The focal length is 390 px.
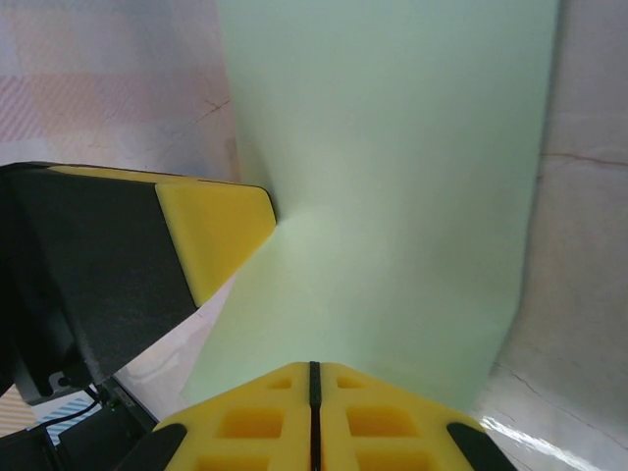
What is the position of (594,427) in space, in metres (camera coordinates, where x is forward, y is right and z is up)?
(0.081, 0.060, -0.040)

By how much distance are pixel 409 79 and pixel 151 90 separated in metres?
0.12

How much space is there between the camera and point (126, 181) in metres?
0.09

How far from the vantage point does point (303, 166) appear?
0.12m

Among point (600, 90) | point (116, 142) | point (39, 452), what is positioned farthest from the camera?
point (39, 452)

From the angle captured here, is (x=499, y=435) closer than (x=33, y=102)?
Yes

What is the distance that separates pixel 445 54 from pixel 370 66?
0.02 m

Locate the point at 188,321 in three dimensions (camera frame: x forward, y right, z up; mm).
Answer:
(222, -69, -49)

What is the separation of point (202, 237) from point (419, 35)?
7.1cm

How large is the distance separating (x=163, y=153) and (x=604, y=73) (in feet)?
0.53

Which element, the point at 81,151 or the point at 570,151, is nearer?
the point at 570,151

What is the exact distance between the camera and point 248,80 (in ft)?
0.39

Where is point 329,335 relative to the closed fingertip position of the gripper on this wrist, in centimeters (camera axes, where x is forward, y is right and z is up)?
(4.1, 0.5, 0.1)

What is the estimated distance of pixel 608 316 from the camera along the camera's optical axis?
7.2 cm

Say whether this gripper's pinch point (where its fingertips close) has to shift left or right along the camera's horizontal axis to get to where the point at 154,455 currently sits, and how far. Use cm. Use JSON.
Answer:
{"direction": "left", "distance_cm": 2.4}

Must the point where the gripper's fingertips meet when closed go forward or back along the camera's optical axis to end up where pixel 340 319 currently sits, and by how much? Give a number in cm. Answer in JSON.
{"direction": "forward", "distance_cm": 3.4}

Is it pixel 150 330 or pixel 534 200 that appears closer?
pixel 534 200

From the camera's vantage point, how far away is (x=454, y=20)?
0.242 ft

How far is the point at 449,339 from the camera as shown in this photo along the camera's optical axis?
0.10 m

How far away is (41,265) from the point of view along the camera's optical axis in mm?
93

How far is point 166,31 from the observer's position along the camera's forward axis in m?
0.14

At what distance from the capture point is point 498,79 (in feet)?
0.24

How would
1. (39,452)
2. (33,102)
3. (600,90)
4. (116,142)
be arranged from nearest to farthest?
1. (600,90)
2. (116,142)
3. (33,102)
4. (39,452)

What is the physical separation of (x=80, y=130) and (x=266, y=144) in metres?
0.18

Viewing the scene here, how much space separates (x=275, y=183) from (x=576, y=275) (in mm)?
86

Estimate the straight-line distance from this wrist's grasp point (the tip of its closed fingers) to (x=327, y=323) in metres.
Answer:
0.04

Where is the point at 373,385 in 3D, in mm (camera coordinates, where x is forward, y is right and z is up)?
(76, 13, -29)
